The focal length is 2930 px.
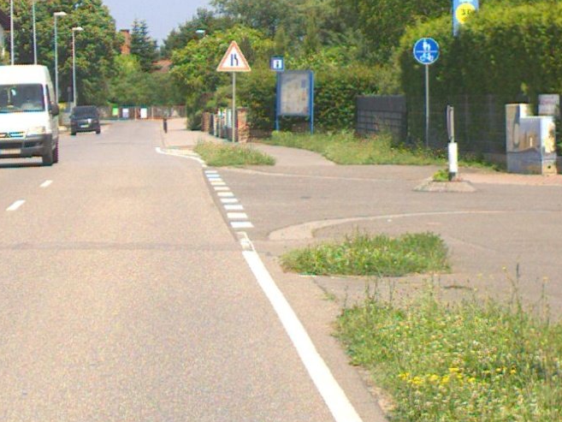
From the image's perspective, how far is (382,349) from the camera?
17804mm

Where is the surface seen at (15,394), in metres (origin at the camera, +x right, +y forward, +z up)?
(-1.39, 15.36, -0.96)

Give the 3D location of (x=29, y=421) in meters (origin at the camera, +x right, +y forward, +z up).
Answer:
(-1.21, 14.05, -1.00)

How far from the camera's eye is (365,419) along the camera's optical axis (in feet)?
47.1

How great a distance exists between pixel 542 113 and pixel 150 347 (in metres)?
42.5

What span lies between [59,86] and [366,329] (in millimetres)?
52435

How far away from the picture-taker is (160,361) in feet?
57.4

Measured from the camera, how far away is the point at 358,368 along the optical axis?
17.2m

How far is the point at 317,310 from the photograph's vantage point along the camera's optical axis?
21.8 metres

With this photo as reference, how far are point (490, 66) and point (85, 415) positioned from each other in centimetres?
5155

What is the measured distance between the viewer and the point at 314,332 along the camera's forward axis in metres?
19.6

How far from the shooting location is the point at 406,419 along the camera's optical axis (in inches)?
568

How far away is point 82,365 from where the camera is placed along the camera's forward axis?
1719cm

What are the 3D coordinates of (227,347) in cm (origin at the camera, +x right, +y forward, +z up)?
(-33, 1854, -86)

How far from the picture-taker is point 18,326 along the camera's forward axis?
20152 mm

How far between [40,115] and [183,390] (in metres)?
54.5

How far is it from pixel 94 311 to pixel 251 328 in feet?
5.60

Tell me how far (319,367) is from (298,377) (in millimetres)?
598
